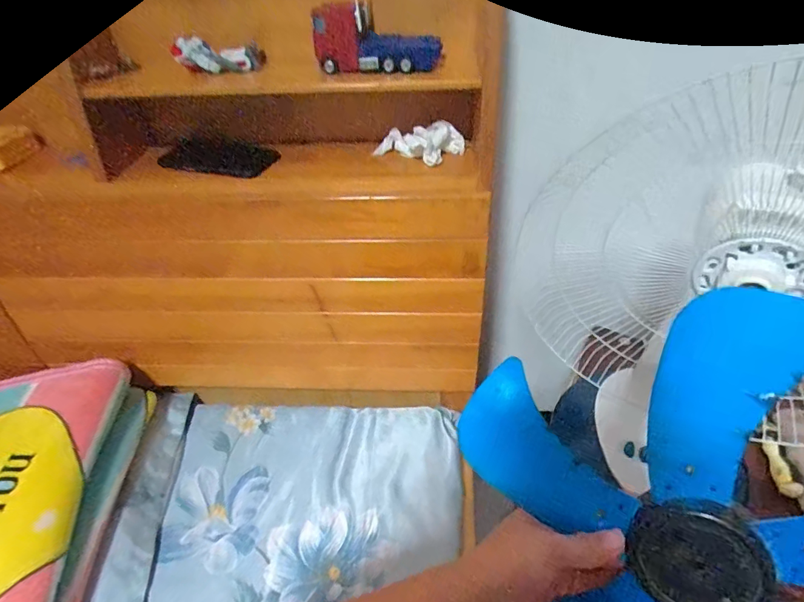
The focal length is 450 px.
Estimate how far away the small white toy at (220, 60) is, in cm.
58.6
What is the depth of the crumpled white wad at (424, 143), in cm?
62.1
